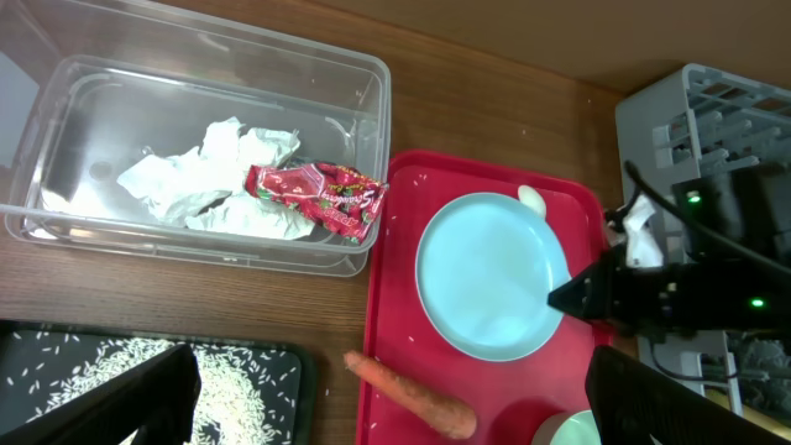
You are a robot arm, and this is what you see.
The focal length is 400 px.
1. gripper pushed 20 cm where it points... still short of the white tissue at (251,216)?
Yes.
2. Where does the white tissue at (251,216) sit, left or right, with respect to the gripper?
It's left for the white tissue at (251,216).
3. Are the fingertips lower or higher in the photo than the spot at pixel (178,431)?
The fingertips are higher in the photo.
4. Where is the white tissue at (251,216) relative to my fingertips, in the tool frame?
Move 13.7 cm to the left, 8.9 cm down and 27.3 cm forward.
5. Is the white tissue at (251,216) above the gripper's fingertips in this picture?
Yes.
